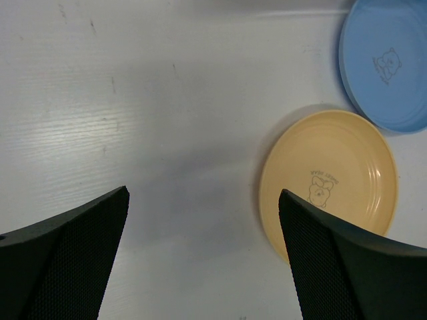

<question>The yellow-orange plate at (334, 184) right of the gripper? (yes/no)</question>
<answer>yes</answer>
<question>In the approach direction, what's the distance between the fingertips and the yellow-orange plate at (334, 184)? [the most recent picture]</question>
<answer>108 millimetres</answer>
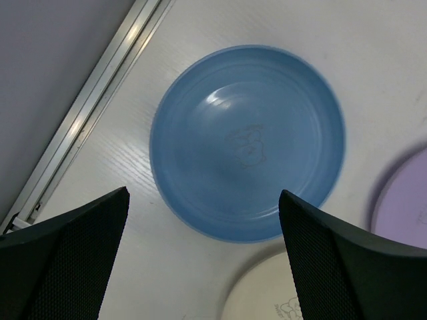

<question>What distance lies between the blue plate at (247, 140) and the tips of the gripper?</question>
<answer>142 millimetres</answer>
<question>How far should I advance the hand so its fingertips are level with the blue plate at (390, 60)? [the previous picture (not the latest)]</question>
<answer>248 millimetres</answer>
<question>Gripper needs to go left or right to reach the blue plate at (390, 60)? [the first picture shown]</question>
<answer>right</answer>
